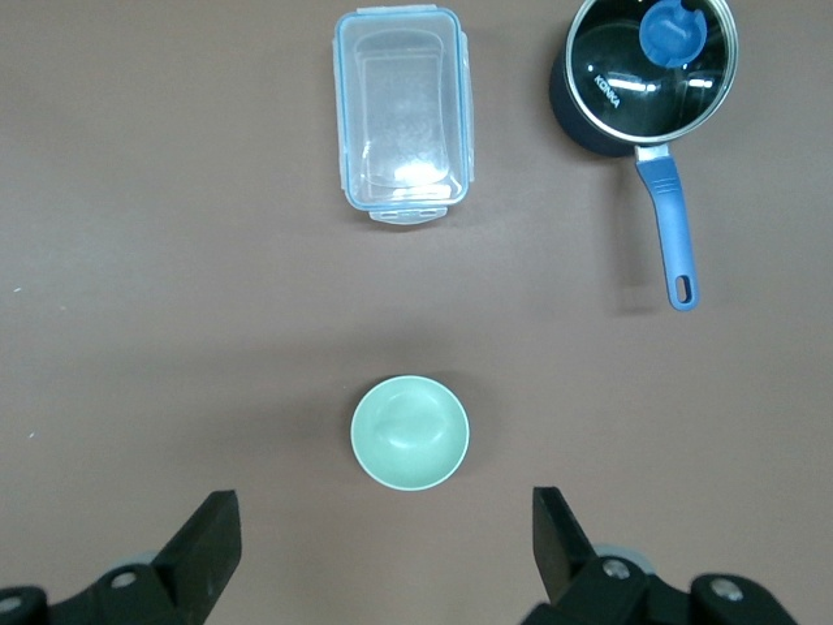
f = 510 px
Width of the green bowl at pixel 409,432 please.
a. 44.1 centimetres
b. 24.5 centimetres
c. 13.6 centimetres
c
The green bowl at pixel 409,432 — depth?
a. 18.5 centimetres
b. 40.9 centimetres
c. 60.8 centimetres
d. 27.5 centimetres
c
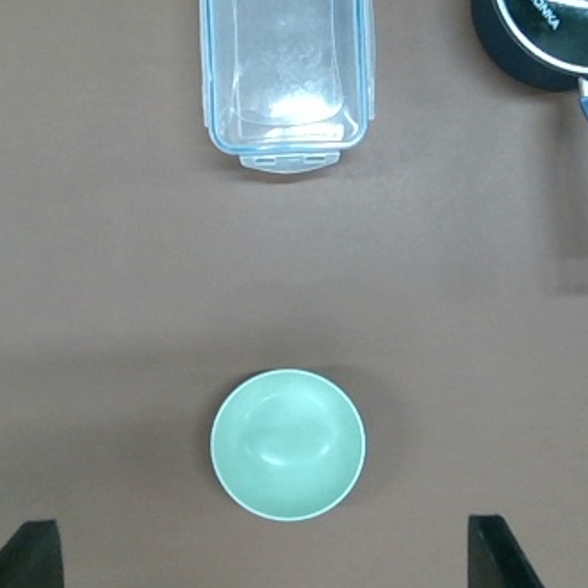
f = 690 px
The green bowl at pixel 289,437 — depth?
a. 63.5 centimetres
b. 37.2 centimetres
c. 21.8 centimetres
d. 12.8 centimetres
a
